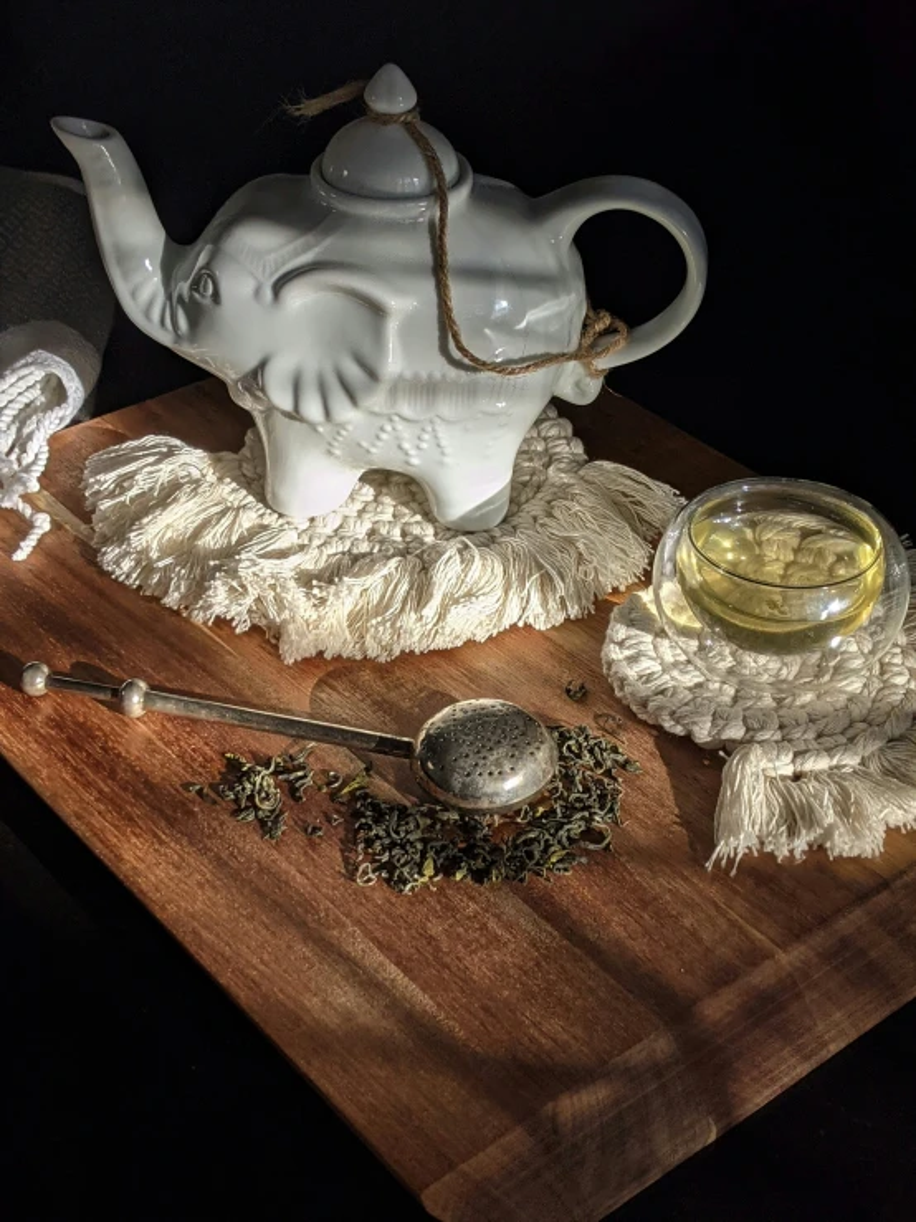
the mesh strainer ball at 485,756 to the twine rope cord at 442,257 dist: 17.1 cm
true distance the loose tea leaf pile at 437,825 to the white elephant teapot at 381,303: 17.9 cm
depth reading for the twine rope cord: 91.6 cm
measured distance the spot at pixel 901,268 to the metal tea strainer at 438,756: 35.0 cm
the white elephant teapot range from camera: 91.7 cm
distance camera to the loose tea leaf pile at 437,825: 88.9 cm
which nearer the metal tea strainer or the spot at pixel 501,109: the metal tea strainer
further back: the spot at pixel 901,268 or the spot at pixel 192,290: the spot at pixel 901,268
